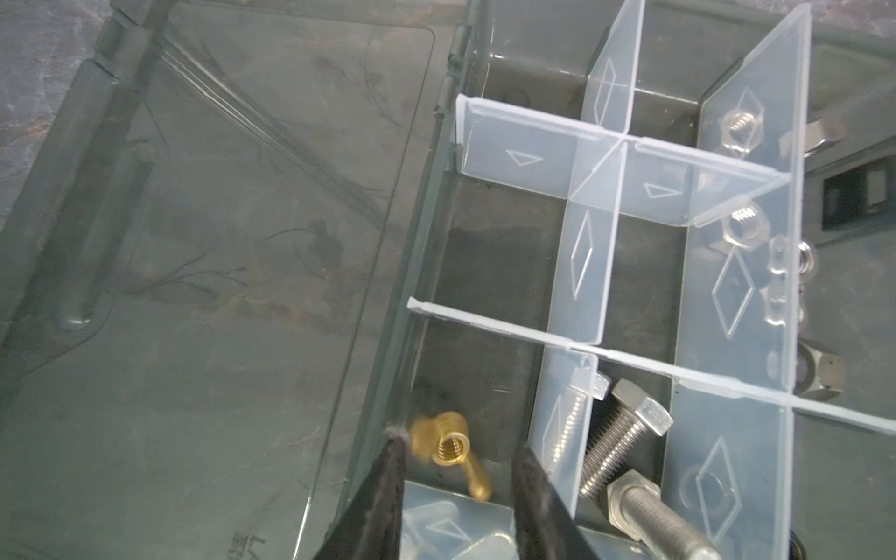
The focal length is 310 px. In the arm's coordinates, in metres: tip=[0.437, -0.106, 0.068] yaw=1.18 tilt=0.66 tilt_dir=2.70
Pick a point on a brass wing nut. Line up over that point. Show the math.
Brass wing nut: pixel (449, 449)
Where the gripper would land: (452, 419)
Gap right in the image ≈ -0.001 m
Gap up in the image ≈ -0.012 m
Image right, in the arm's axes = (cos(yaw), sin(yaw)) = (cos(1.18), sin(1.18)) = (0.381, 0.925)
Image up, in the arm's axes = (-sin(yaw), cos(yaw)) = (-0.925, 0.381)
Move = gap right × image right + gap up × image up = -0.001 × (0.381, 0.925) + (-0.012) × (-0.925, 0.381) = (0.011, -0.005) m
Goal = tip + move = (0.437, -0.106) + (0.011, -0.005) = (0.448, -0.111) m
Length of the move = √(0.011² + (-0.005)²) = 0.012 m
Lined up before the move (within 0.02 m)? 0.012 < 0.02, so yes
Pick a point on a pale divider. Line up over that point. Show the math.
Pale divider: pixel (563, 425)
Where the gripper would land: (452, 419)
Gap right in the image ≈ 0.038 m
Gap up in the image ≈ 0.004 m
Image right, in the arm's axes = (cos(yaw), sin(yaw)) = (cos(1.18), sin(1.18)) = (0.381, 0.925)
Image up, in the arm's axes = (-sin(yaw), cos(yaw)) = (-0.925, 0.381)
Move = gap right × image right + gap up × image up = 0.038 × (0.381, 0.925) + 0.004 × (-0.925, 0.381) = (0.011, 0.037) m
Goal = tip + move = (0.437, -0.106) + (0.011, 0.037) = (0.448, -0.069) m
Length of the move = √(0.011² + 0.037²) = 0.039 m
Lined up before the move (within 0.02 m)? 0.039 ≥ 0.02, so no
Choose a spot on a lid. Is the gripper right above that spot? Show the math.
Lid: pixel (218, 243)
Where the gripper would land: (452, 419)
Gap right in the image ≈ -0.118 m
Gap up in the image ≈ 0.077 m
Image right, in the arm's axes = (cos(yaw), sin(yaw)) = (cos(1.18), sin(1.18)) = (0.381, 0.925)
Image up, in the arm's axes = (-sin(yaw), cos(yaw)) = (-0.925, 0.381)
Move = gap right × image right + gap up × image up = -0.118 × (0.381, 0.925) + 0.077 × (-0.925, 0.381) = (-0.116, -0.080) m
Goal = tip + move = (0.437, -0.106) + (-0.116, -0.080) = (0.321, -0.186) m
Length of the move = √((-0.116)² + (-0.080)²) = 0.141 m
Lined up (within 0.02 m)? 0.141 ≥ 0.02, so no
